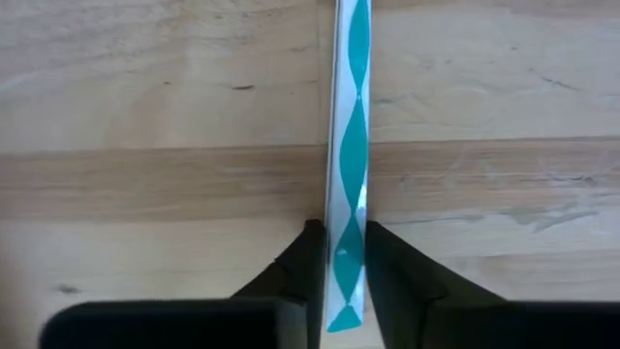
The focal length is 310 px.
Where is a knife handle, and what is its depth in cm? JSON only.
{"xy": [349, 145], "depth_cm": 8.4}
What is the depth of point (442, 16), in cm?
7.5
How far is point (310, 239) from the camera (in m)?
0.088
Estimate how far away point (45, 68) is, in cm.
7.3
